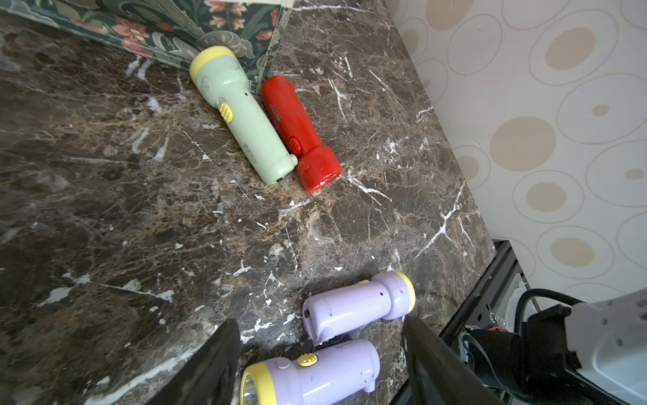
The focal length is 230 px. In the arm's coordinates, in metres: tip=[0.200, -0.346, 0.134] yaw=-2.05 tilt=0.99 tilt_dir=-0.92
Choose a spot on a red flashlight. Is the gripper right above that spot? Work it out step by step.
Red flashlight: pixel (297, 129)
Spot straight below the gripper: (240, 317)
Offset right in the image ≈ 0.028 m
Offset up in the image ≈ 0.168 m
Image right, in the arm's axes = (cos(yaw), sin(yaw)) = (cos(-2.05), sin(-2.05)) = (-0.461, -0.887)
Image up, in the arm's axes = (-sin(yaw), cos(yaw)) = (0.887, -0.461)
Move = offset right · image right + offset up · image up = 0.028 · (-0.461, -0.887) + 0.168 · (0.887, -0.461) = (0.136, -0.102) m
New position = tip + move = (0.200, -0.346) + (0.136, -0.102) = (0.336, -0.448) m
Length of the move = √(0.136² + (-0.102)²) = 0.170 m
Lined up (within 0.02 m)? 0.170 ≥ 0.02, so no
